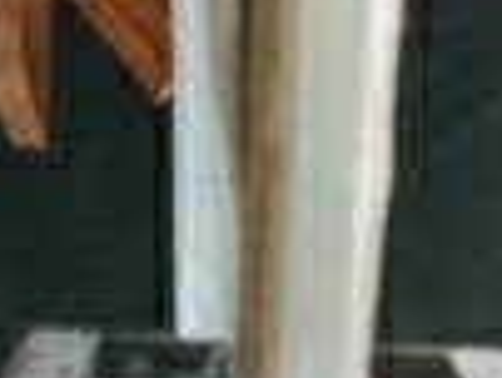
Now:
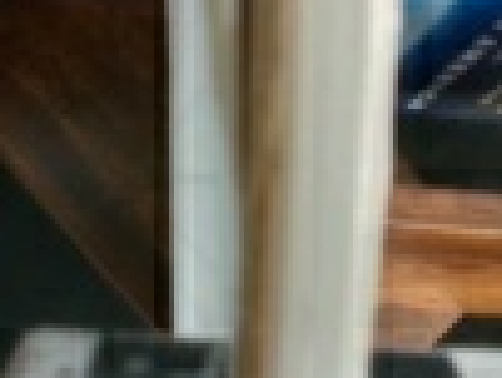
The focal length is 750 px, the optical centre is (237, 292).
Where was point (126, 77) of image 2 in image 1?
out of view
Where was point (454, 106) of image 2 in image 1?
out of view
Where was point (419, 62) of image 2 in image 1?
out of view
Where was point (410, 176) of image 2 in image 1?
out of view
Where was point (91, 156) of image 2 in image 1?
out of view
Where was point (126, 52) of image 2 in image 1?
out of view
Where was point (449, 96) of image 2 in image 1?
out of view
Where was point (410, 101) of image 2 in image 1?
out of view
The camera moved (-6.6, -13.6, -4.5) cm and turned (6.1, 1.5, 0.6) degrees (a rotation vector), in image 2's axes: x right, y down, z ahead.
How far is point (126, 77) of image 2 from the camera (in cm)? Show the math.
Match in image 1: out of view, so can't triangulate
Depth ~ 36.6 cm
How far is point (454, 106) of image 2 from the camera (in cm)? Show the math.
Match in image 1: out of view, so can't triangulate
Depth ~ 38.6 cm
